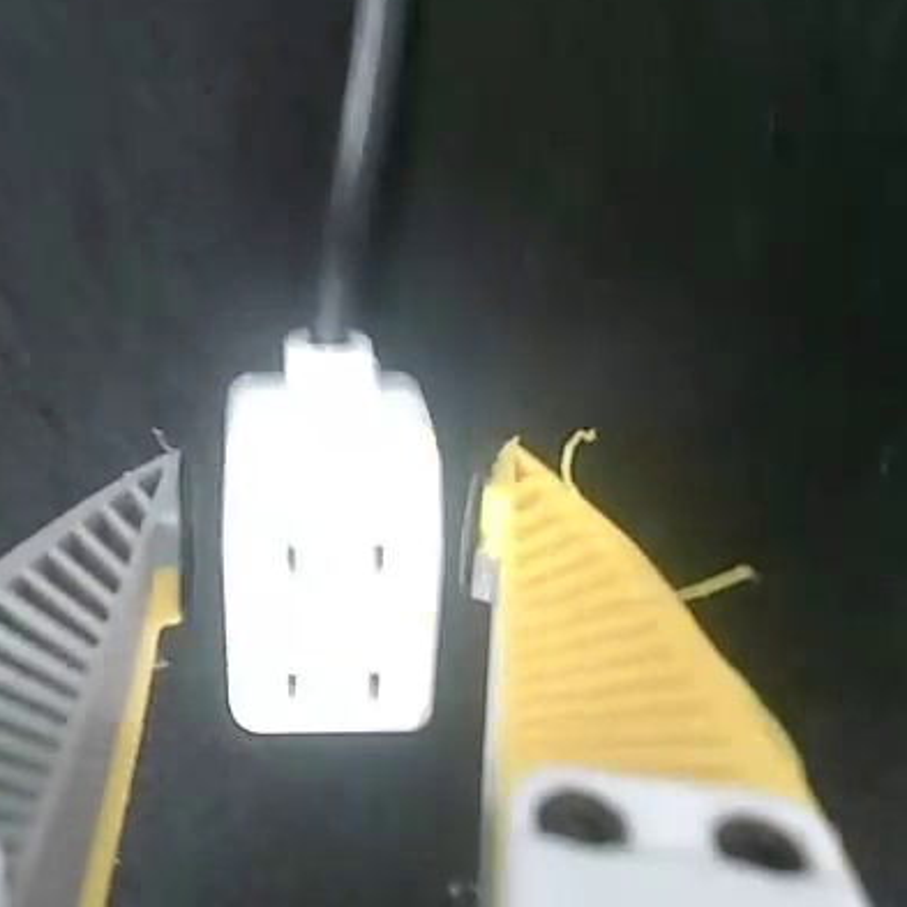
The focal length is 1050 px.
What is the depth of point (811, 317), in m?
0.15
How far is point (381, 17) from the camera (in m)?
0.14
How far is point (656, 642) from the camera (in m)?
0.09
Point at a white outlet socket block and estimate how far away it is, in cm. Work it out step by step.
Position in the image: (333, 474)
Edge pixels: (332, 345), (332, 730)
Apparent size = 730 − 345 = 385 px
Real size ≈ 5.1 cm
Depth = focal length × real size ÷ apparent size = 1050 × 5.1 ÷ 385 = 13.9 cm
